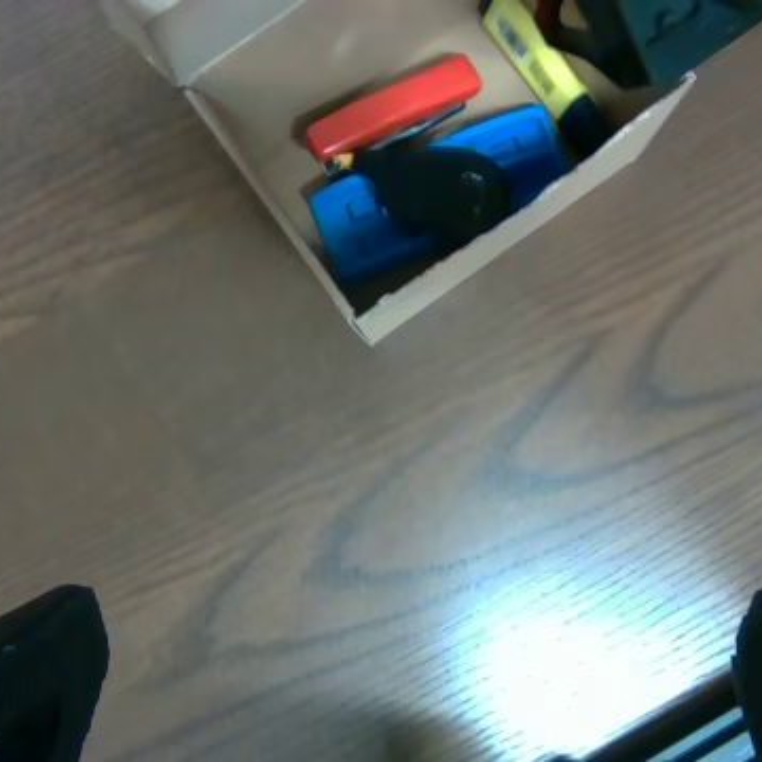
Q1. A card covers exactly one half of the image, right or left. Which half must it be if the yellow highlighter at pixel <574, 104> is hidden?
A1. Right.

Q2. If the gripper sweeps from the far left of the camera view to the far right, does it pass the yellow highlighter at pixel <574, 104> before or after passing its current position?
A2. After.

